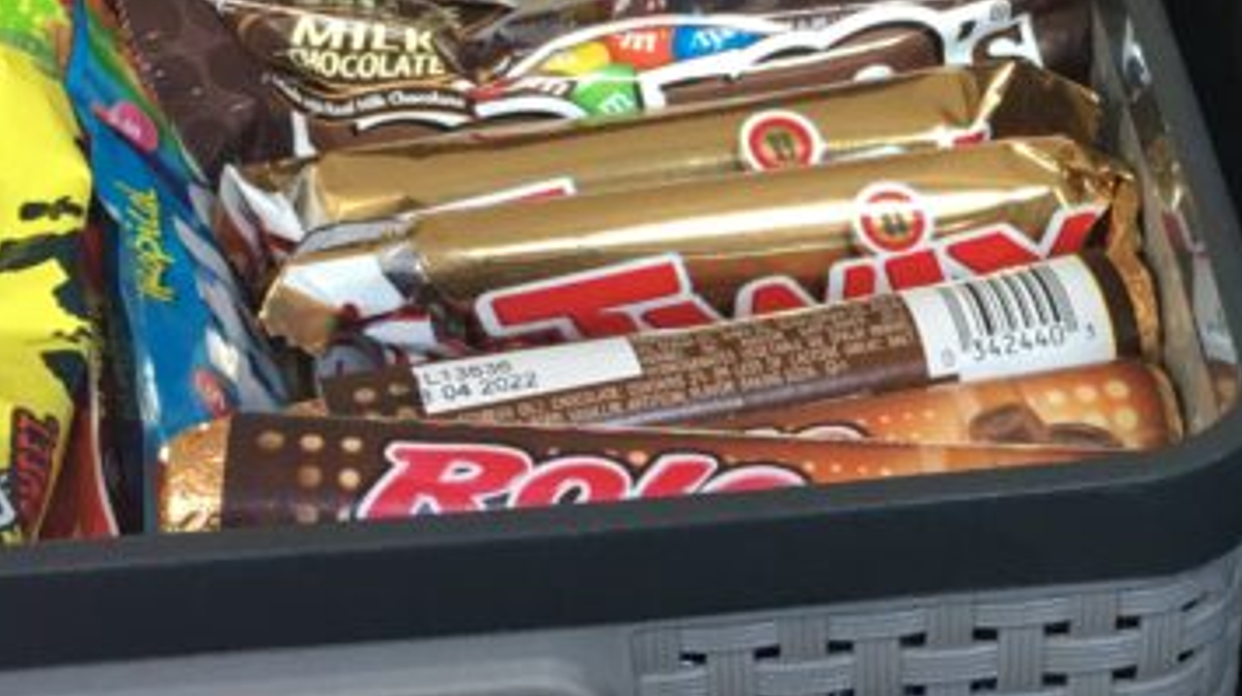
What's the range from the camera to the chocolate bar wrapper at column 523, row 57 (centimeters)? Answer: roughly 60.1 centimeters
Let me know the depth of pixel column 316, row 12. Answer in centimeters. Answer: roughly 59.7 centimeters
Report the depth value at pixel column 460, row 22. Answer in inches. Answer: roughly 23.9 inches
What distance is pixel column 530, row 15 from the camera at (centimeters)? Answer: roughly 60.6 centimeters
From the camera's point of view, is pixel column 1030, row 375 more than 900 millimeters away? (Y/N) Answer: N
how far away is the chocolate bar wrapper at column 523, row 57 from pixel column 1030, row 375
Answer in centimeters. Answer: roughly 12.2 centimeters
